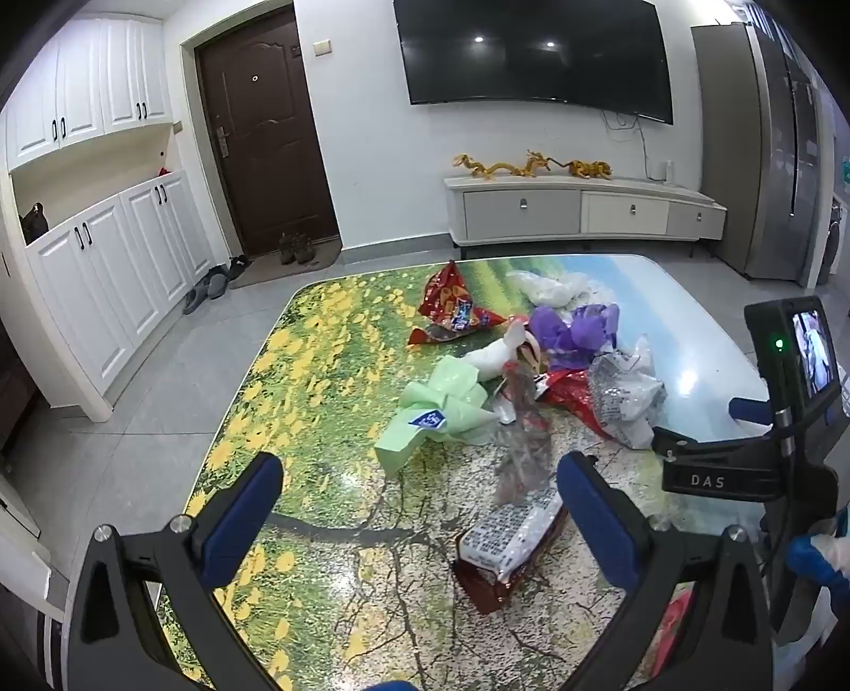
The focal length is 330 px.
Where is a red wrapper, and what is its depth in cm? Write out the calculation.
Pixel: (447, 303)
Edge pixels: (417, 343), (470, 296)
Apparent size = sqrt((470 - 417)^2 + (343 - 296)^2) = 71 px
Actual size ≈ 7.0 cm
Distance = focal length * actual size / apparent size = 330 * 7.0 / 71 = 32.5 cm
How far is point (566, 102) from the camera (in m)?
1.15
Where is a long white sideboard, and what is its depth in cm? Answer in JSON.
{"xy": [544, 207], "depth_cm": 132.3}
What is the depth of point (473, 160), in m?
1.33
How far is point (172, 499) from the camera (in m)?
0.70
